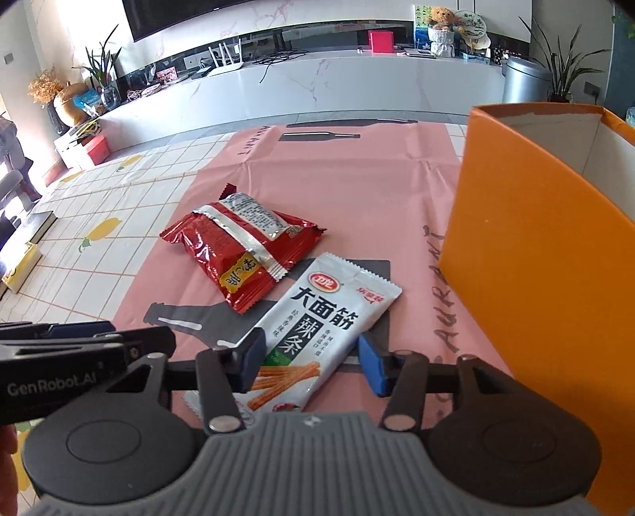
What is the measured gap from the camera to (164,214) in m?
0.282

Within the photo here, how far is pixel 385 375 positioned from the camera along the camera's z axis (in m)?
0.094

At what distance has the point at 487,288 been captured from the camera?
0.146 metres

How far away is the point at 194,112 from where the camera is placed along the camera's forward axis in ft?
4.795

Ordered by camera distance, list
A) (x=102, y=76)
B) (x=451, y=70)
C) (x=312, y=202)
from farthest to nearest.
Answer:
(x=102, y=76) > (x=451, y=70) > (x=312, y=202)

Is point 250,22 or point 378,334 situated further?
point 250,22

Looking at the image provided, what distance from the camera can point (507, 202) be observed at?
0.366 ft

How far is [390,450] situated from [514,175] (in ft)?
0.378

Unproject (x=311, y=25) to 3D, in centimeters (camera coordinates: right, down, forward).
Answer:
(-1.4, -138.0, 127.1)

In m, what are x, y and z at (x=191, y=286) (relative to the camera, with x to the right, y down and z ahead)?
(-0.093, 0.015, 0.212)

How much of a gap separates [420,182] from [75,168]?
7.990 feet

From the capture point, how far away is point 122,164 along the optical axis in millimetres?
414

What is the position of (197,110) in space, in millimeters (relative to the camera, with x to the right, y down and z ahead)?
(-676, -909, 1455)

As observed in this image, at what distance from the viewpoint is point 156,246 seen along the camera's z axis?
0.251 meters

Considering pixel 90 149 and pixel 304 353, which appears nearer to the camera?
pixel 304 353

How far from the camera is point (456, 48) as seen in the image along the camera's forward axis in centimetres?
114.1

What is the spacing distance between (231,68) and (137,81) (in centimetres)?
87.6

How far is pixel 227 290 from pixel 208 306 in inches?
0.84

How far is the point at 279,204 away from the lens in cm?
26.2

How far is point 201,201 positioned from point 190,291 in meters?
0.117

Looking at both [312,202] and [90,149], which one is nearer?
[312,202]

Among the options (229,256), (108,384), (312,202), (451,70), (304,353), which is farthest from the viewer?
(451,70)
